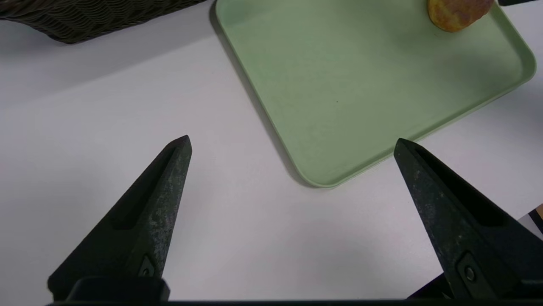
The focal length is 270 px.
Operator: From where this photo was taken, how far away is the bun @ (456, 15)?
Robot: around 0.349 m
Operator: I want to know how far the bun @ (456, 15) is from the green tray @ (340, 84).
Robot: around 0.181 m
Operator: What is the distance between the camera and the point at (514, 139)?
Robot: around 0.355 m
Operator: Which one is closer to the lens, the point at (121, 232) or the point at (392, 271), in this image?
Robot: the point at (121, 232)
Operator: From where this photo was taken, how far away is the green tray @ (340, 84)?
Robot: around 0.336 m
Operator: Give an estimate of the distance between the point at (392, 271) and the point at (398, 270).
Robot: around 0.007 m
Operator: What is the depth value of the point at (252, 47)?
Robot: around 0.331 m
